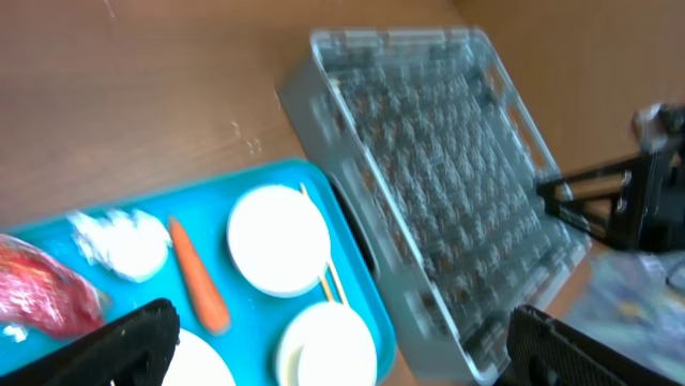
Query: After the wrist spins the camera half a turn around its viewing axis, where would the red wrapper be relative to the carrot: right or left?
1. right 2. left
Result: 1
Query: Suppose the frame gets spun around a half turn. Would the red wrapper then be to the left or right of the carrot?
1. right 2. left
Result: 1
Query: After mirroring the image left-to-right, is the teal tray at 200,203 on the left or right side?
1. left 2. right
Result: 2
